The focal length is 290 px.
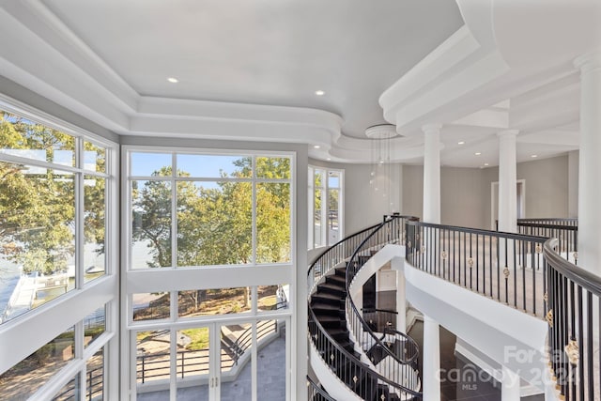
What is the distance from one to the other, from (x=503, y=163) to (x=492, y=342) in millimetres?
3459

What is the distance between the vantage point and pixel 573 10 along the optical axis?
198 centimetres

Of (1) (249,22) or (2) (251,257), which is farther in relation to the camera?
(2) (251,257)

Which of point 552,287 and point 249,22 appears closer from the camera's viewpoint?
point 552,287

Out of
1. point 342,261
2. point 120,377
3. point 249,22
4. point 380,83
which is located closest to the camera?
point 249,22

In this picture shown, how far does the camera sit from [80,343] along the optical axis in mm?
4480

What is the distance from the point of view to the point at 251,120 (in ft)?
18.0

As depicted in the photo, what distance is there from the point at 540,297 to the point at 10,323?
6097 millimetres

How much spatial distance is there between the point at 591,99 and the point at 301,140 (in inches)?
163

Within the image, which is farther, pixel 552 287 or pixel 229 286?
pixel 229 286

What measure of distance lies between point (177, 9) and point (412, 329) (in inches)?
423

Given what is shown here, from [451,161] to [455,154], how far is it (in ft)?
4.39

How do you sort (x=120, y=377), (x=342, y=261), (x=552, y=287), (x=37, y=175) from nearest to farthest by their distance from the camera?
(x=552, y=287) < (x=37, y=175) < (x=120, y=377) < (x=342, y=261)

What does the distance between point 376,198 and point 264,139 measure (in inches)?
215

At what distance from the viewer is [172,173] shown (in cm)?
575

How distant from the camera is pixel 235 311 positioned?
5.95 metres

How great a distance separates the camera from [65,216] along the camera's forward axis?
4.16m

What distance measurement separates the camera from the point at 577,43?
7.91ft

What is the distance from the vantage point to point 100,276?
16.5ft

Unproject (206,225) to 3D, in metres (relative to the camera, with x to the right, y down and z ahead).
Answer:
(-1.94, 0.52, 5.94)

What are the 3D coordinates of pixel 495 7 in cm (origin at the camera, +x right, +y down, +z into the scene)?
(135, -133, 200)

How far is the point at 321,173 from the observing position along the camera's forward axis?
914cm

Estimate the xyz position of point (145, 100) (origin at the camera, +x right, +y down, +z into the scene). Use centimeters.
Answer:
(-269, -172, 501)
